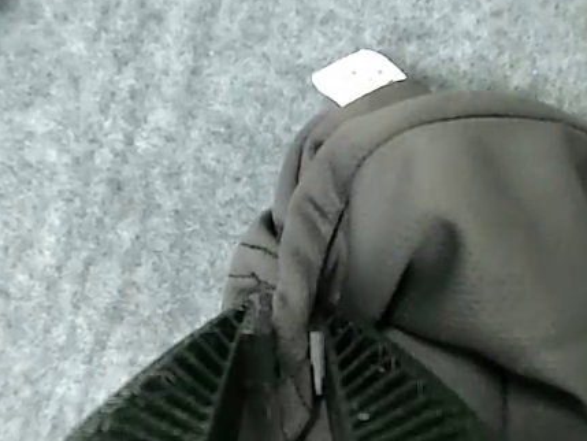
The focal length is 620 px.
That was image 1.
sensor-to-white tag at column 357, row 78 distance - 5.4 inches
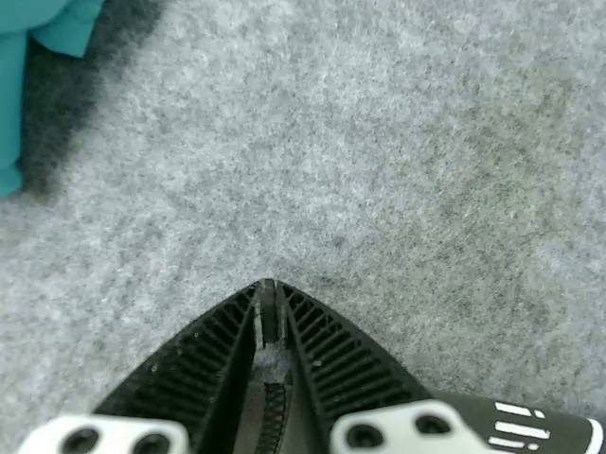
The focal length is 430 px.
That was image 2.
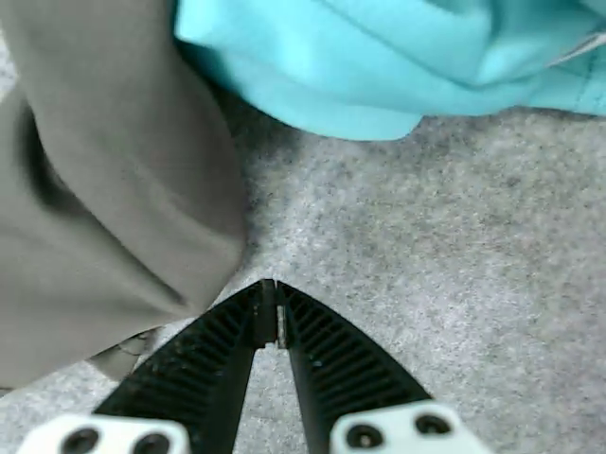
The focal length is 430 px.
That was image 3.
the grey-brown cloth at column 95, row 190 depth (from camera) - 4.5 inches
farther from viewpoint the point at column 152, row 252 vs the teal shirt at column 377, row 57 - The point at column 152, row 252
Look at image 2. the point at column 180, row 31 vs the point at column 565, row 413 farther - The point at column 565, row 413
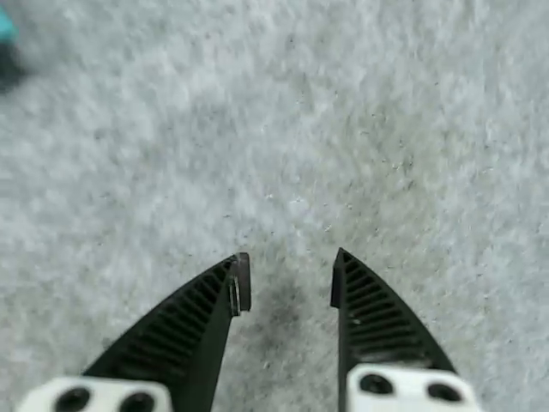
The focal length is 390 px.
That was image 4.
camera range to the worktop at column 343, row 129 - 5.7 inches
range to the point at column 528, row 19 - 6.4 inches
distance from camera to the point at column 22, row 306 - 4.9 inches
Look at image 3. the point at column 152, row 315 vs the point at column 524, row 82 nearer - The point at column 524, row 82
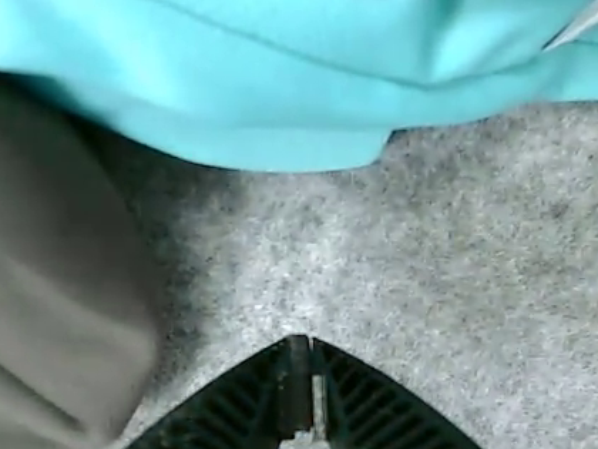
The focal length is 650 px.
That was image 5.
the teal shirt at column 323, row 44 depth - 3.5 inches
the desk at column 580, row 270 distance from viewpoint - 5.9 inches
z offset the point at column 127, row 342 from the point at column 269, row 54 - 1.7 inches
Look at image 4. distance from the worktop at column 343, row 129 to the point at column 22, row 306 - 4.9 inches
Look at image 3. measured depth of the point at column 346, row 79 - 3.1 inches
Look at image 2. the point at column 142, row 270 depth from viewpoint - 5.2 inches
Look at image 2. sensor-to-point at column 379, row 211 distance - 5.5 inches
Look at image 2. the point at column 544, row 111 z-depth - 5.7 inches
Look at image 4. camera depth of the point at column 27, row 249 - 4.8 inches
